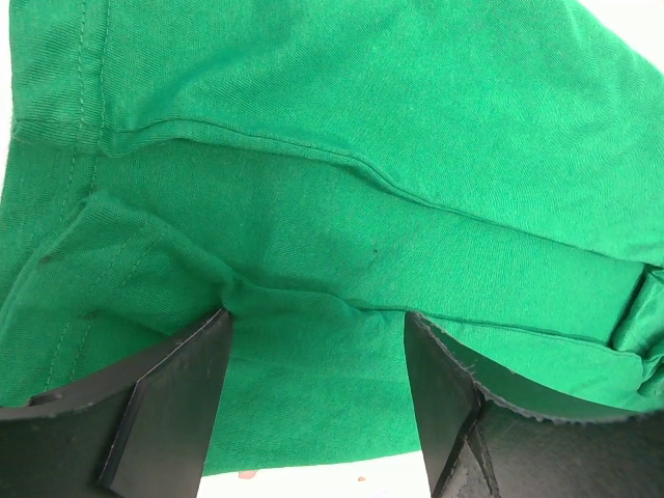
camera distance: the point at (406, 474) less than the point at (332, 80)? Nope.
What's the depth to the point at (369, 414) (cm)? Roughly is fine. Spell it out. Nineteen centimetres.
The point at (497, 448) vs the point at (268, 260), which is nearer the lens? The point at (497, 448).
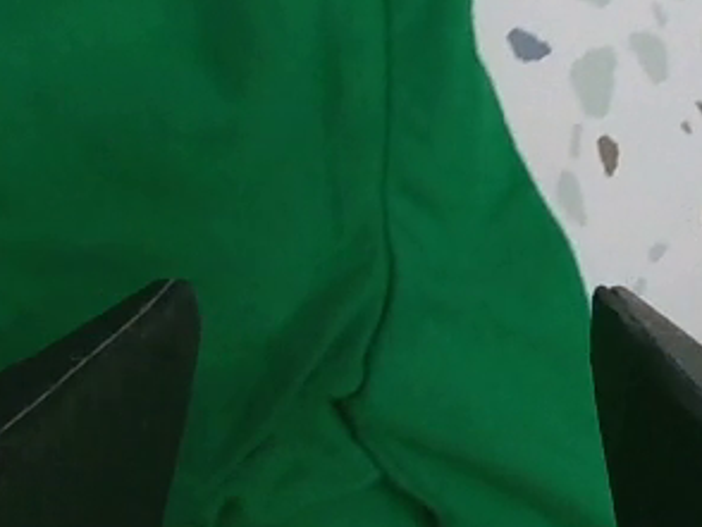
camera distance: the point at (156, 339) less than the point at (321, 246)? Yep.
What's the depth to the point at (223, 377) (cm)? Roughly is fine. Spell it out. Twenty centimetres.
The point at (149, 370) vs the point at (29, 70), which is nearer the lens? The point at (149, 370).
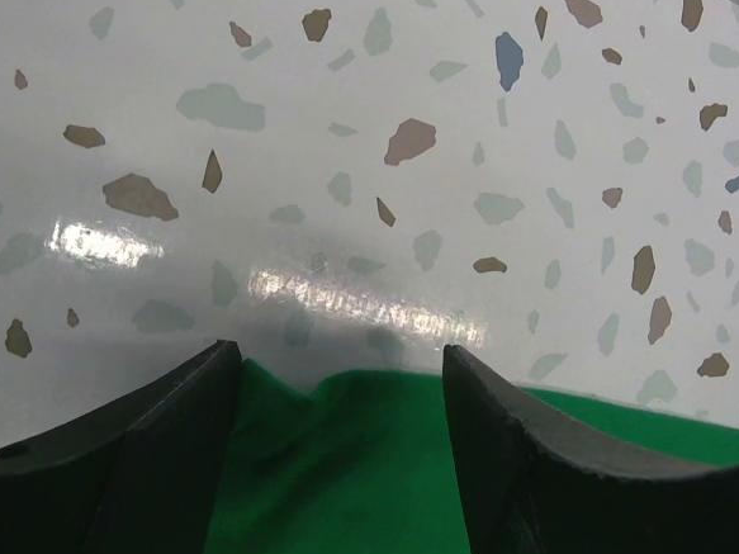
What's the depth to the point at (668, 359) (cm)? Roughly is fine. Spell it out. Twenty-one centimetres.
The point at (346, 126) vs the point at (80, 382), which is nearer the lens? The point at (80, 382).
